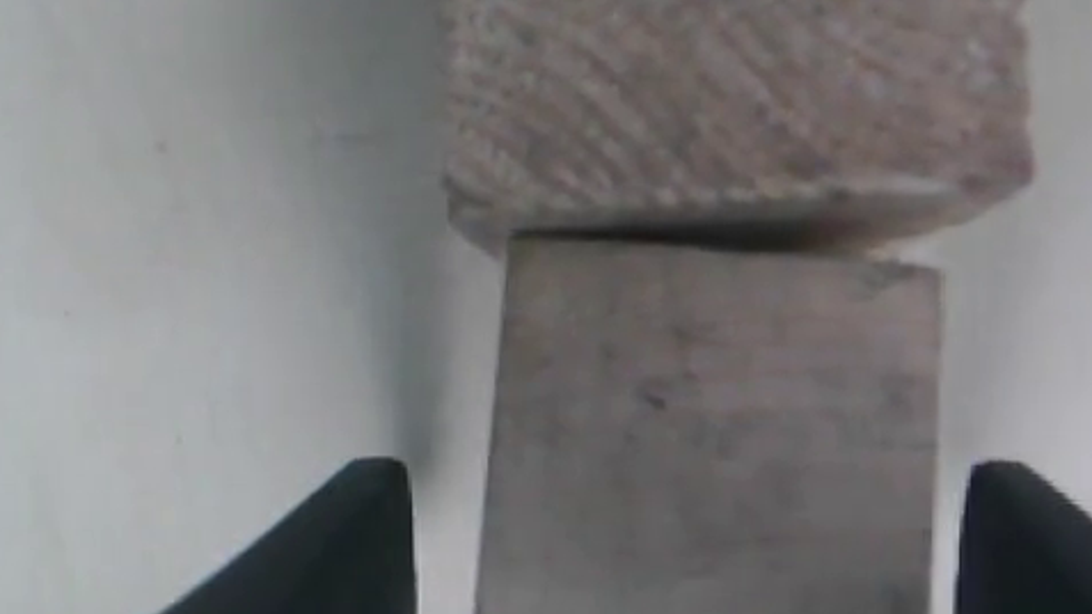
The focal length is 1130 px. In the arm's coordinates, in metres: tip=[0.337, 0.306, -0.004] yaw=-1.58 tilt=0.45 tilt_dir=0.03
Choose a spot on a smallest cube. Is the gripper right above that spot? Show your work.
Smallest cube: pixel (706, 470)
Spot straight below the gripper: (679, 534)
Offset right in the image ≈ 0.002 m
Offset up in the image ≈ 0.010 m
Image right, in the arm's axes = (cos(yaw), sin(yaw)) = (cos(-1.58), sin(-1.58)) = (-0.009, -1.000)
Image up, in the arm's axes = (-sin(yaw), cos(yaw)) = (1.000, -0.009)
Move = offset right * image right + offset up * image up = 0.002 * (-0.009, -1.000) + 0.010 * (1.000, -0.009) = (0.010, -0.002) m
Goal = tip + move = (0.337, 0.306) + (0.010, -0.002) = (0.347, 0.304) m
Length of the move = sqrt(0.010^2 + (-0.002)^2) = 0.010 m
Lined up (within 0.02 m)? 0.010 < 0.02, so yes
